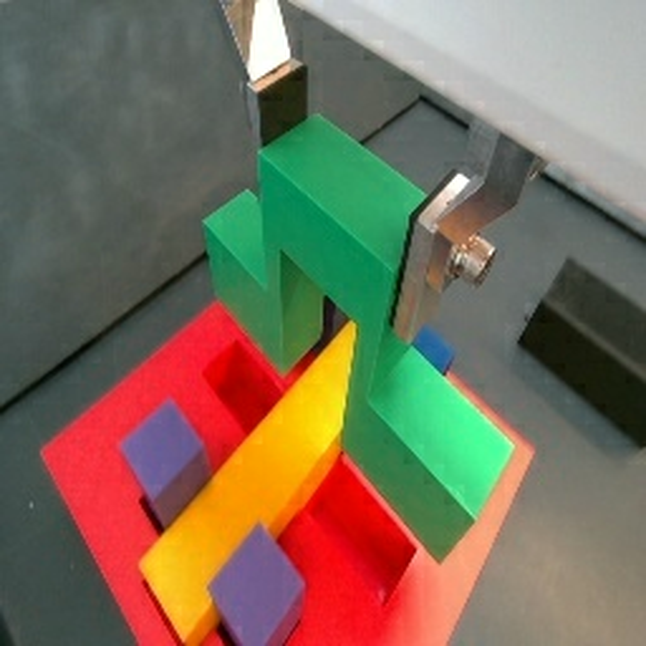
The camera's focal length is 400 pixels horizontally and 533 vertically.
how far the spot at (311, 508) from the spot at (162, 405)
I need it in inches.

5.3 inches.

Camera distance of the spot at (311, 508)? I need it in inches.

11.4 inches.

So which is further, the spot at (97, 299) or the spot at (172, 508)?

The spot at (97, 299).

